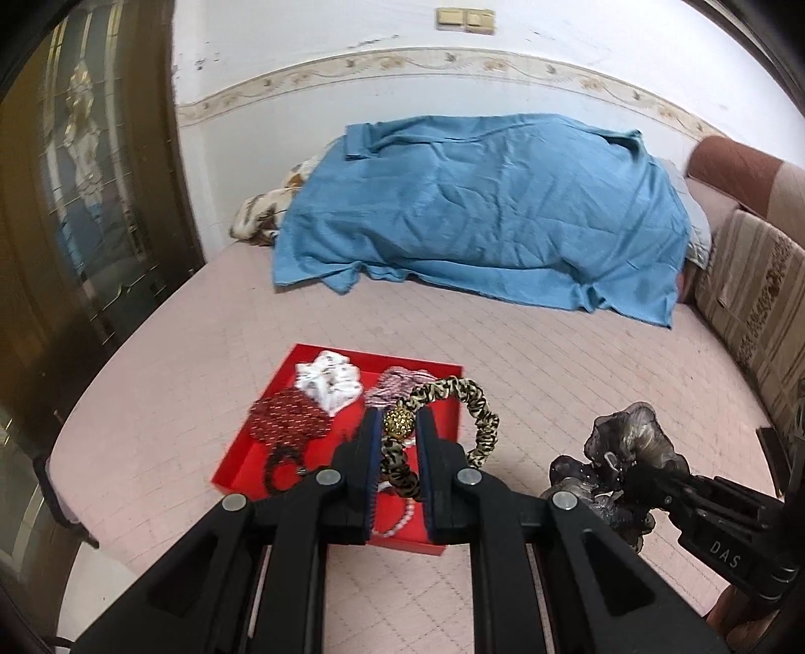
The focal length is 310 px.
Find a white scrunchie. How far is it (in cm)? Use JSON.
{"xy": [330, 385], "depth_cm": 38.0}
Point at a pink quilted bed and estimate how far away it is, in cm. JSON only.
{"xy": [554, 362], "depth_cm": 44.2}
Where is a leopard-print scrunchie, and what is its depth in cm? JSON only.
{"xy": [471, 403], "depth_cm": 13.6}
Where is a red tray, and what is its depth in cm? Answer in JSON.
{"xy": [242, 466], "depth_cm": 29.8}
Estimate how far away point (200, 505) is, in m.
0.252
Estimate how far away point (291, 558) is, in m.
0.048
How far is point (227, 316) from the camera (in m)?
0.543
